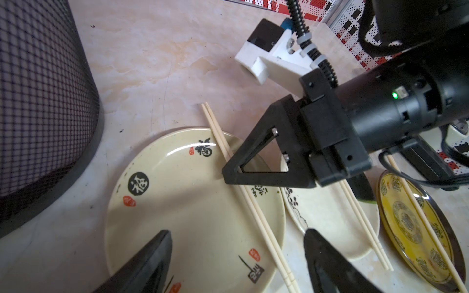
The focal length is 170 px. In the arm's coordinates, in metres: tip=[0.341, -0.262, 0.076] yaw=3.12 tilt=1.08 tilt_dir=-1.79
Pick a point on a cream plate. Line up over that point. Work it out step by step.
Cream plate: pixel (177, 202)
Going straight down, the gripper lands at: (212, 244)
Gap right in the image ≈ -0.035 m
Gap up in the image ≈ 0.029 m
Image right, in the arm's axes = (cos(yaw), sin(yaw)) = (cos(3.12), sin(3.12)) = (-1.000, 0.022)
Image up, in the arm's axes = (-sin(yaw), cos(yaw)) = (-0.022, -1.000)
Move = gap right * image right + gap up * image up = -0.035 * (-1.000, 0.022) + 0.029 * (-0.022, -1.000) = (0.034, -0.030) m
Target = tip + move = (0.341, -0.262) + (0.034, -0.030) = (0.375, -0.292) m
Length of the move = sqrt(0.034^2 + (-0.030)^2) = 0.045 m
Lined up to begin with (within 0.02 m)? 0.045 >= 0.02, so no
